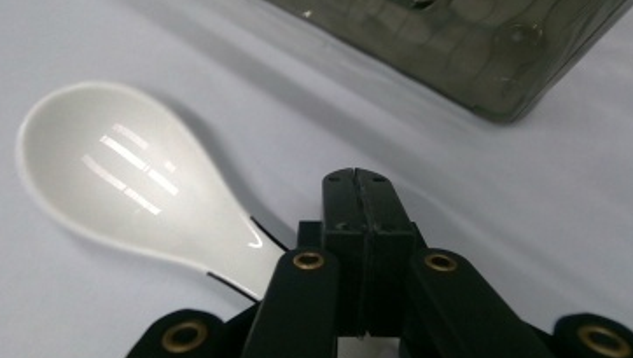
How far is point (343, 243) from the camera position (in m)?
0.07

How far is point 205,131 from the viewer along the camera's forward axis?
12.3 cm

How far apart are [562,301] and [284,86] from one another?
0.334ft

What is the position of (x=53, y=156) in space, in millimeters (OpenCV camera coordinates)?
(-73, -6, 104)

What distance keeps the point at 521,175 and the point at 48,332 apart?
0.467 feet

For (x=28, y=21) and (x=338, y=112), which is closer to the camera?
(x=338, y=112)

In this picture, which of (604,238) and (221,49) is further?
(221,49)

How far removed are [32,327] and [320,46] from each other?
123 millimetres

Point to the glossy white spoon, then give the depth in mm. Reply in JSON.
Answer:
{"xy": [132, 175], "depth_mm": 99}

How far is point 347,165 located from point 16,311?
105 mm

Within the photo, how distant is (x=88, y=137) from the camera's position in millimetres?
105

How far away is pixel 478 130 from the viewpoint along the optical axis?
11.7 cm

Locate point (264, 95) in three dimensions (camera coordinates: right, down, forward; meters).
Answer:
(-0.017, -0.028, 0.126)

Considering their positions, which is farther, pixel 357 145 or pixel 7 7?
pixel 7 7

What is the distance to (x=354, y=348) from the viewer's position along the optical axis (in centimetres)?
8.5

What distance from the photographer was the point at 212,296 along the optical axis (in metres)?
0.09

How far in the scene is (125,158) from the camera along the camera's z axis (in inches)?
3.99

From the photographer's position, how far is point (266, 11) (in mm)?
138
